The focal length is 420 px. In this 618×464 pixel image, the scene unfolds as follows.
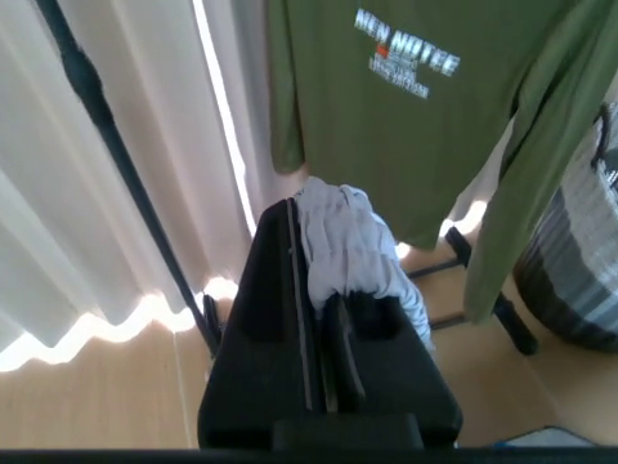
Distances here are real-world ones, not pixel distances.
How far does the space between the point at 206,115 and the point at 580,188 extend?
2.339ft

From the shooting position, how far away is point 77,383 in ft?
3.489

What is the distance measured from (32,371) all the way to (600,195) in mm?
1377

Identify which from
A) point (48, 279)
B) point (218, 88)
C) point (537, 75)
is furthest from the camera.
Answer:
point (48, 279)

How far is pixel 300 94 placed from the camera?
2.320 ft

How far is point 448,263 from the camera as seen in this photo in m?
1.203

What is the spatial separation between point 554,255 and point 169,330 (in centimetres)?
96.2

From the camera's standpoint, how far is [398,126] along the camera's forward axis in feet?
2.077

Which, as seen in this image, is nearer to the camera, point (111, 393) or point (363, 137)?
point (363, 137)

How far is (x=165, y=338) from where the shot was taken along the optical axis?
113.1cm

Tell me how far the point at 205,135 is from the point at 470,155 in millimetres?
420

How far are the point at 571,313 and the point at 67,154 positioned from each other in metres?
1.084

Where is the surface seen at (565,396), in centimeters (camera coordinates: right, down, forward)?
(57.6, 37.0, 99.4)

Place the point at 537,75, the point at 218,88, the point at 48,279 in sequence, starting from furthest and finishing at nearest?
1. the point at 48,279
2. the point at 218,88
3. the point at 537,75

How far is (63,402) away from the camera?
3.395 feet

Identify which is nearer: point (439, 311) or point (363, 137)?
point (363, 137)

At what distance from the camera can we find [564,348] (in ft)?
3.475

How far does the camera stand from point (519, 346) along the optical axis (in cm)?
105.2

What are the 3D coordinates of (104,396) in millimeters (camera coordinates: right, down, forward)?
(-528, 425, 1043)

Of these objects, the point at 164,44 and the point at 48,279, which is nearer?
the point at 164,44

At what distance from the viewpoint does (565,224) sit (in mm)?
899

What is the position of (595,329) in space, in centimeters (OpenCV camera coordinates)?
(61.4, 21.0, 95.7)

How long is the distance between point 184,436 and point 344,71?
878 mm
